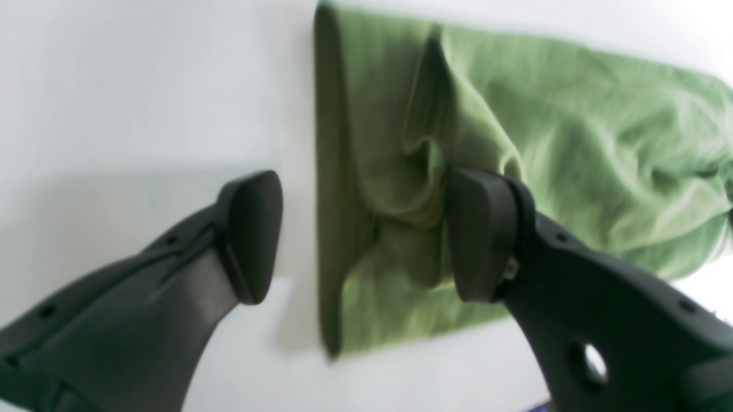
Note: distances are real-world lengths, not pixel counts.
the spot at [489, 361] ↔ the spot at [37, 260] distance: 193 mm
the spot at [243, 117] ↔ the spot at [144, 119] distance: 28 mm
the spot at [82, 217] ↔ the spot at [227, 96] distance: 55 mm
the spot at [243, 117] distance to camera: 106 mm
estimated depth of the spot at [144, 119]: 93 mm
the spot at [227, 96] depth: 103 mm
